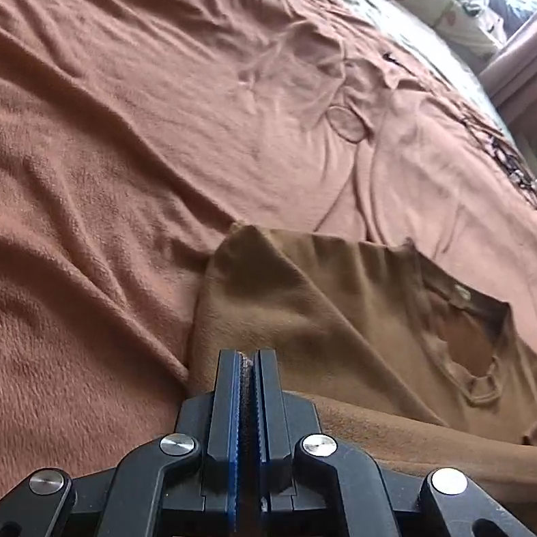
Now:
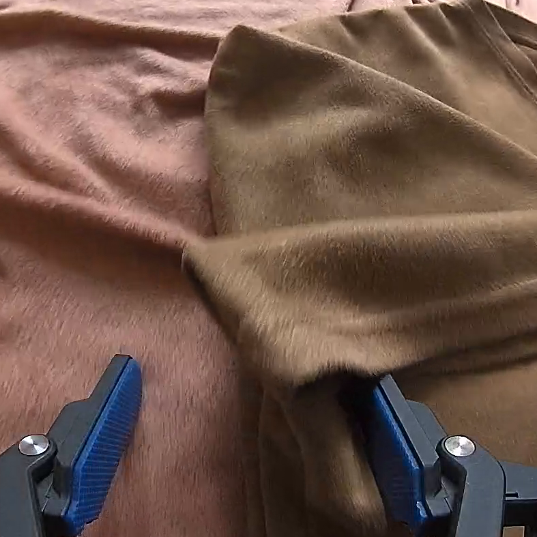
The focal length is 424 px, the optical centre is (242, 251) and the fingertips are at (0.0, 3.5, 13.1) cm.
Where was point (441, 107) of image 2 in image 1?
[351, 332]
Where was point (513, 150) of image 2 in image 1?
[386, 371]
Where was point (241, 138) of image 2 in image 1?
[225, 306]
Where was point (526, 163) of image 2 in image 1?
[392, 381]
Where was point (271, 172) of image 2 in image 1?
[237, 337]
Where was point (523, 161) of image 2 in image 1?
[390, 380]
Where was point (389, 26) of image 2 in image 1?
[342, 255]
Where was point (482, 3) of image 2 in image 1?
[415, 253]
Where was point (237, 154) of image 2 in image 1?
[220, 317]
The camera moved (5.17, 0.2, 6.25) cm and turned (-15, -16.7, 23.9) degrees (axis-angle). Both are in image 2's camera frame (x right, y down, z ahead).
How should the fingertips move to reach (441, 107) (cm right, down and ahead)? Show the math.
In image 1: (351, 332)
Lens distortion: too large to triangulate
Depth by eye ~ 14.1 cm
Right of the camera ~ 7.5 cm
Down from the camera ~ -5.4 cm
From the fingertips = (right, down, depth) - fingertips = (7.5, -5.4, 14.1) - (0.0, 3.5, 13.1) = (7.5, -8.9, 1.0) cm
Between the fingers? no
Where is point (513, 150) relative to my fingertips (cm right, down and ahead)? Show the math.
In image 1: (386, 371)
Lens distortion: too large to triangulate
Depth by eye ~ 14.1 cm
Right of the camera ~ 10.8 cm
Down from the camera ~ -4.0 cm
From the fingertips = (right, down, depth) - fingertips = (10.8, -4.0, 14.1) - (0.0, 3.5, 13.1) = (10.8, -7.5, 1.0) cm
Between the fingers? no
